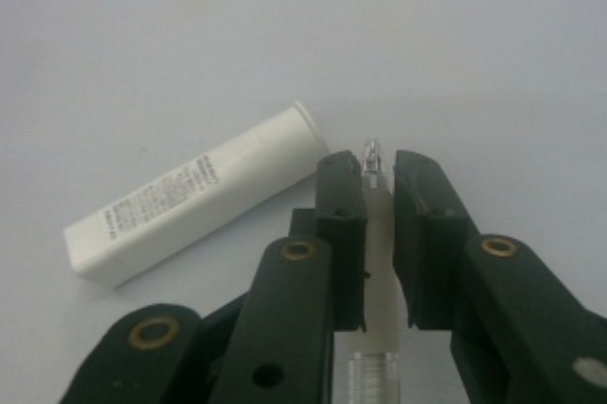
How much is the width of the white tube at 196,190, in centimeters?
about 2.4 cm
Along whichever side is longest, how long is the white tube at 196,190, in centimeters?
about 8.7 cm
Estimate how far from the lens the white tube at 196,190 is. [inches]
about 5.2 in
